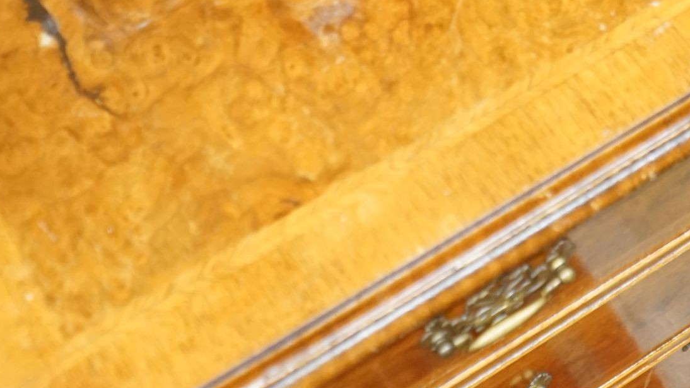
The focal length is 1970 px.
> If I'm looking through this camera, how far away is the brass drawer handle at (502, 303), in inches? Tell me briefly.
42.1 inches or so.
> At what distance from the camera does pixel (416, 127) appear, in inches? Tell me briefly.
I'd say 39.4 inches.
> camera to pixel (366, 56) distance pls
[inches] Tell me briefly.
That's 40.1 inches.
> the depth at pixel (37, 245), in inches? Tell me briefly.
About 37.9 inches.
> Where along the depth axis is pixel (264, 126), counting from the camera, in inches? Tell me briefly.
Around 39.2 inches.
